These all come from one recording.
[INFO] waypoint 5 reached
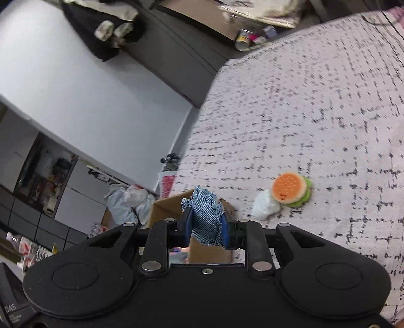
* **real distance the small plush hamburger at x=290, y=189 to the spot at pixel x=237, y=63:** 54.9 centimeters
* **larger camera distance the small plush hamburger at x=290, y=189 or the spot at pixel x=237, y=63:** The spot at pixel x=237, y=63
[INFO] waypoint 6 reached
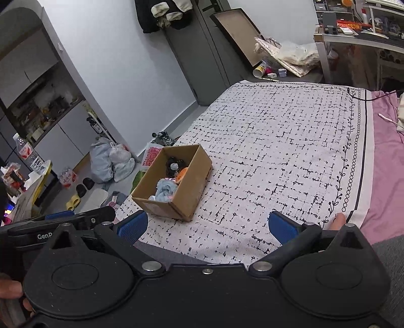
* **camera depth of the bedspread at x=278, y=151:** 50.1 centimeters
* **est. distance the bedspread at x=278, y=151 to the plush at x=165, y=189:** 32.5 centimeters
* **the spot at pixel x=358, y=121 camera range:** 43.5 centimeters
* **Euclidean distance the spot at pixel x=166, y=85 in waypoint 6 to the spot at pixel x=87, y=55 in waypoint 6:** 81.3 centimeters
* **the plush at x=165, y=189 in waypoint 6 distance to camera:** 49.4 centimeters
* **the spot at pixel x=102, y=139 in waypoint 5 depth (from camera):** 121.0 centimeters
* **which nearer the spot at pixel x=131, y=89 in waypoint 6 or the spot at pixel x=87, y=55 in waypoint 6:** The spot at pixel x=87, y=55 in waypoint 6
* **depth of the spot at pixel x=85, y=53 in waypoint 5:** 105.4 centimeters
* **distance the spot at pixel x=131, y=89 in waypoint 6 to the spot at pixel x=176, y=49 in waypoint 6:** 60.8 centimeters
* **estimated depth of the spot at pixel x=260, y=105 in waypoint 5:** 42.4 centimeters
